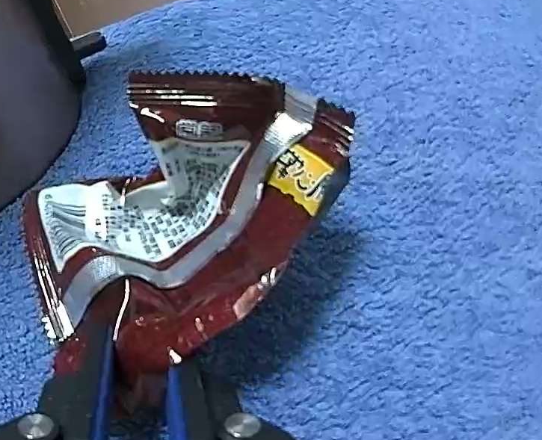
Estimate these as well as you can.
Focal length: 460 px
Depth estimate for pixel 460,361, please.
12.3 centimetres
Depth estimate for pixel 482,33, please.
22.5 centimetres
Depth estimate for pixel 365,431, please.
11.4 centimetres
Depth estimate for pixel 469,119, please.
18.4 centimetres
